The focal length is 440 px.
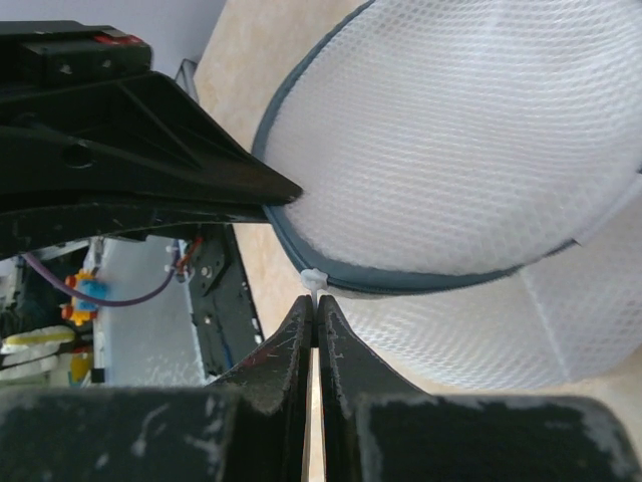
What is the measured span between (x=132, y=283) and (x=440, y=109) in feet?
2.302

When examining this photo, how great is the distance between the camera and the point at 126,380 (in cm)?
70.2

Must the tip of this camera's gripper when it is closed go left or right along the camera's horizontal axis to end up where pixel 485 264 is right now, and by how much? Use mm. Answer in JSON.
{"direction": "right", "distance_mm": 54}

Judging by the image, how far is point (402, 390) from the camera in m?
0.073

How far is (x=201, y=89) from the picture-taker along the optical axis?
628mm

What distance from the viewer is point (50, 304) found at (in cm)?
269.4

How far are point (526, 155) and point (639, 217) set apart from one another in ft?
0.194

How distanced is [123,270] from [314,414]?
794 mm

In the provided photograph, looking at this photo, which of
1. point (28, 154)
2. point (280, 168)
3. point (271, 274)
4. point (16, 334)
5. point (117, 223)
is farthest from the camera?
point (16, 334)

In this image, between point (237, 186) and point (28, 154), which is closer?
point (28, 154)

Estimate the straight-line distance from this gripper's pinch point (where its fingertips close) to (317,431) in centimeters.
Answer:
4.7

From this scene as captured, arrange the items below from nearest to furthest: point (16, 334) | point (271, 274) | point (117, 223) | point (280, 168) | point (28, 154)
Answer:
point (28, 154) → point (117, 223) → point (280, 168) → point (271, 274) → point (16, 334)

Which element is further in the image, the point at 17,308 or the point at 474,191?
the point at 17,308

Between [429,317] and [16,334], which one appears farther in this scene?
[16,334]

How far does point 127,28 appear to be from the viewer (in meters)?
0.648

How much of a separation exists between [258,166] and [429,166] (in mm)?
70

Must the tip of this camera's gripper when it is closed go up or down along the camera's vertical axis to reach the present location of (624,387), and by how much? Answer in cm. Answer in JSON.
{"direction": "down", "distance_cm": 4.0}

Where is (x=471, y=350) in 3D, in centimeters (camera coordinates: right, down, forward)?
(6.4, 4.7, 18.3)

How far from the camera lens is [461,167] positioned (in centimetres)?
15.4

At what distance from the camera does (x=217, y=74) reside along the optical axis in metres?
0.588

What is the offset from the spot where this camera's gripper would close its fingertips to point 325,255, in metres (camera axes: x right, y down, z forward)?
(0.003, -0.016, 0.006)

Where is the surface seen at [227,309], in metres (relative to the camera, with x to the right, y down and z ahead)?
(-0.100, 0.074, 0.466)

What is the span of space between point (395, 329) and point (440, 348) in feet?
0.073

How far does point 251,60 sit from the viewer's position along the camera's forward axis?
509mm

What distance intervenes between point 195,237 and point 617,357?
18.25 inches

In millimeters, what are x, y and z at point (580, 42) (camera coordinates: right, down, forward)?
(93, -71, 153)

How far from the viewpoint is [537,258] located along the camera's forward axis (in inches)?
5.34
